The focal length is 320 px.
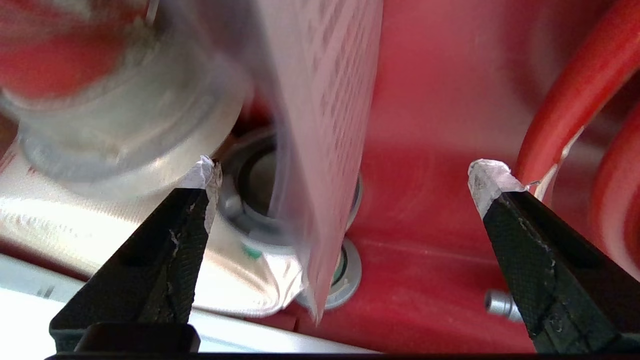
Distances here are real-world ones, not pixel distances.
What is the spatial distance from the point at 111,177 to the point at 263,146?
11.8 centimetres

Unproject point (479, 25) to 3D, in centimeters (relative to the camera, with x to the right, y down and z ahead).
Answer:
(7.9, -7.8, 16.0)

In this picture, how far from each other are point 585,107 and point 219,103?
147mm

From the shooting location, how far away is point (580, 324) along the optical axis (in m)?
0.069

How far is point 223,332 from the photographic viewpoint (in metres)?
0.368

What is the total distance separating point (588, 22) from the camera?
14.8 cm

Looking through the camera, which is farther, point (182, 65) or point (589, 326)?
point (182, 65)

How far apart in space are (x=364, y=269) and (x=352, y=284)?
35 millimetres

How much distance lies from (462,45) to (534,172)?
75 mm

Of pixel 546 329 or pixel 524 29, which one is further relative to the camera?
pixel 524 29

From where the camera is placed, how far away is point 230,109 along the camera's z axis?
149 mm

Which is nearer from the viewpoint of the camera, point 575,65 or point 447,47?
point 575,65

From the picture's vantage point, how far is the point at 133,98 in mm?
116

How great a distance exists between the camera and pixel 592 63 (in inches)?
4.46

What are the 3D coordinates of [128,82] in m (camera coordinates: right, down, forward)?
(-0.068, -0.035, 0.113)

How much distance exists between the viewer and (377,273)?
1.417ft

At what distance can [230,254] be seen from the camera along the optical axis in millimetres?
236
